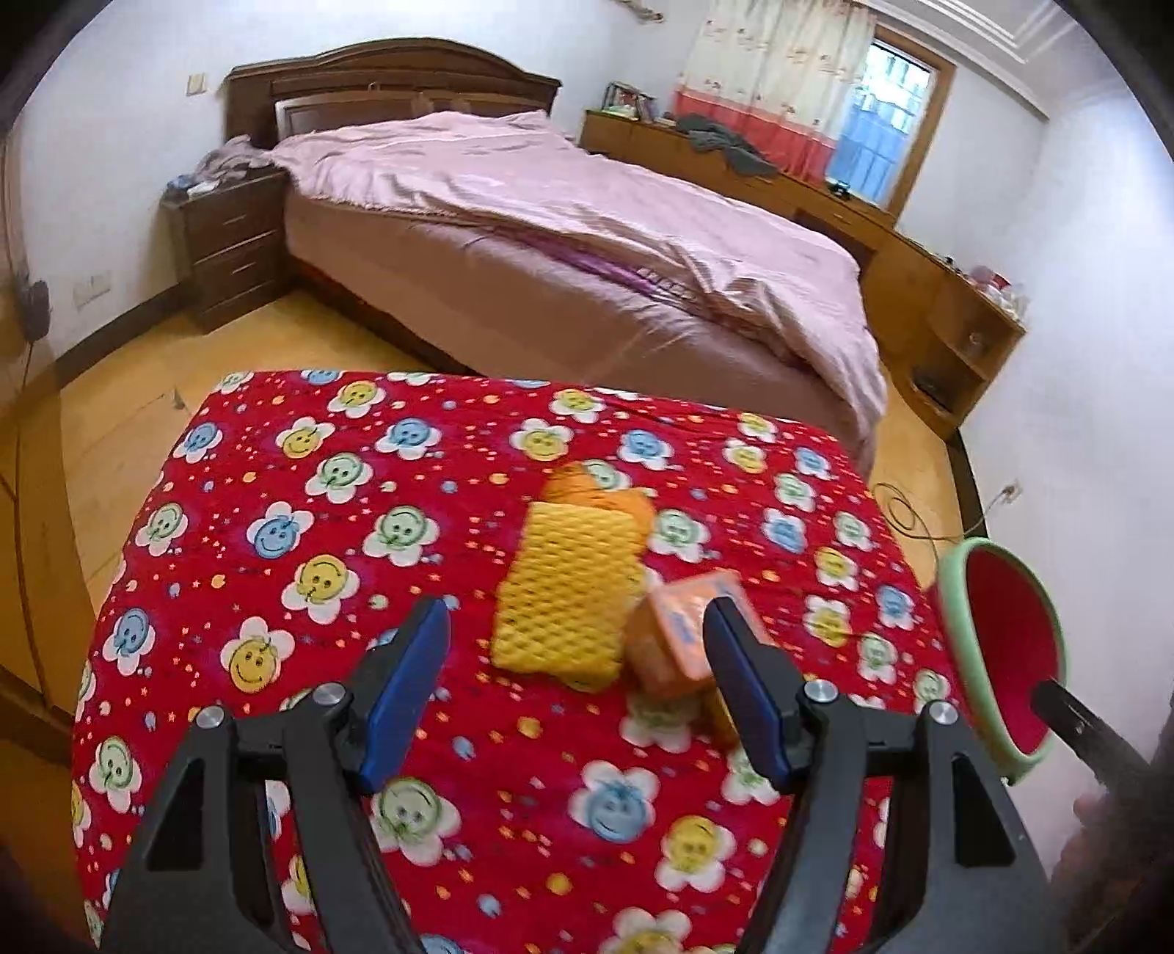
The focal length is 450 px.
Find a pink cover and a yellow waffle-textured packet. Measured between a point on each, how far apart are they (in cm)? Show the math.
Pink cover: at (772, 279), depth ≈ 72.1 cm
Yellow waffle-textured packet: at (572, 584), depth ≈ 20.1 cm
Gap across the image ≈ 55.4 cm
Depth gap = 72.1 - 20.1 = 52.0 cm
Total distance = sqrt(gap across the image^2 + depth gap^2) = sqrt(55.4^2 + 52.0^2) = 76.0 cm
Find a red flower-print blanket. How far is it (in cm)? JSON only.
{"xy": [548, 816], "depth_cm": 15.0}
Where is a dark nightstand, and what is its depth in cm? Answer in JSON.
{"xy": [221, 282], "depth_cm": 106.9}
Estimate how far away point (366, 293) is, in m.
1.126
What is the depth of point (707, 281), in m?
0.745
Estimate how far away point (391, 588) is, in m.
0.206
